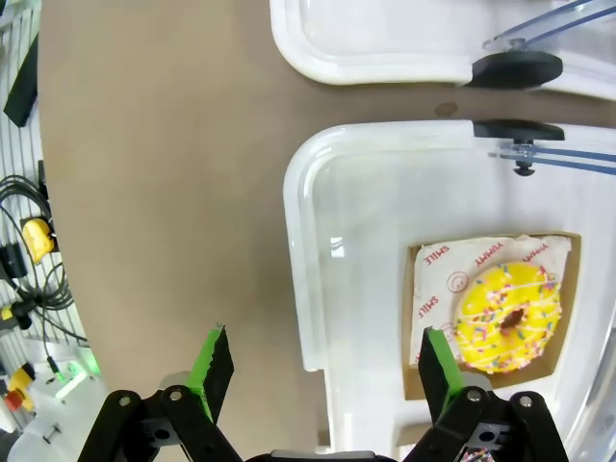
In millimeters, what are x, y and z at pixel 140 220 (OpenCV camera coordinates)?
(-141, -15, 268)

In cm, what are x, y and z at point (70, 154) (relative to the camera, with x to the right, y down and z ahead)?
(-21.6, -7.7, 25.8)

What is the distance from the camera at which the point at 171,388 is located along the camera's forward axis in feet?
0.315

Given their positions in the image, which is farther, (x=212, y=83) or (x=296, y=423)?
(x=296, y=423)

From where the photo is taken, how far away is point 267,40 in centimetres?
22.1

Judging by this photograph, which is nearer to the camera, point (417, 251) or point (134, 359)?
point (417, 251)

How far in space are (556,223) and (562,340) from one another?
0.322 feet

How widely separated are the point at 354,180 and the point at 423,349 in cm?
13.4

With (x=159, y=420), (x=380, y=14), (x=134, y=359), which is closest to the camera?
(x=159, y=420)

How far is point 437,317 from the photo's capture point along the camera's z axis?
262 mm

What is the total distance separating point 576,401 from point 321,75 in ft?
1.353

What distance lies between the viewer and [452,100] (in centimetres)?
22.0

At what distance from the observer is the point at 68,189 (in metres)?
0.267

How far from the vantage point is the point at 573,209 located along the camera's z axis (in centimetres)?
22.6

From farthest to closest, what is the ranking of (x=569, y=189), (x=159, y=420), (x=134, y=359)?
(x=134, y=359) → (x=569, y=189) → (x=159, y=420)

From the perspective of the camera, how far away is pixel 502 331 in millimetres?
229

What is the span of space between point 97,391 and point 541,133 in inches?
26.21

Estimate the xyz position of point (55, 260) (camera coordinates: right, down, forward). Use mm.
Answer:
(-401, 34, 450)

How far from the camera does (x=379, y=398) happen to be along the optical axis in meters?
0.287

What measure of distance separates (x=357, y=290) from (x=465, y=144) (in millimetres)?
131

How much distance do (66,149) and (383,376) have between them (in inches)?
13.72

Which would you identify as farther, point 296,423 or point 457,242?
point 296,423

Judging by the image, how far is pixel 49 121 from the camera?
25.1 centimetres
